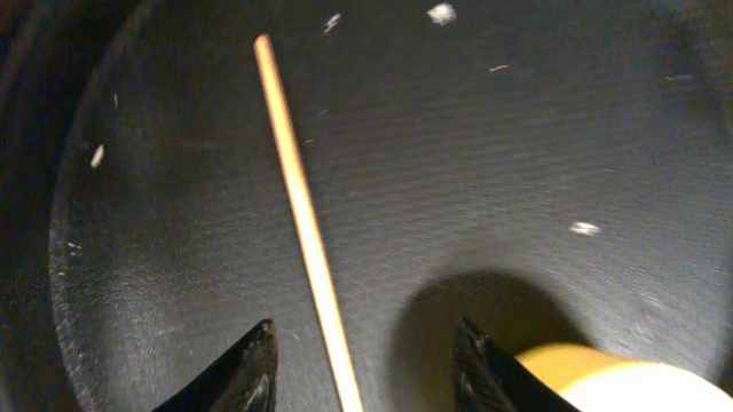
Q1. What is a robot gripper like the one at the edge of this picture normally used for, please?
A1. It is normally used for grasping and moving objects.

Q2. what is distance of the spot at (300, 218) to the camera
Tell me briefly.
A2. Depth: 6.0 in.

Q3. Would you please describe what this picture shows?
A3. A thin, pale stick lies on a dark, speckled surface, with two dark gripper fingertips at the bottom edge and a bright, rounded yellowish-white object in the lower right corner.

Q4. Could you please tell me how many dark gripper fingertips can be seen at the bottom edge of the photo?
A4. Two gripper fingertips.

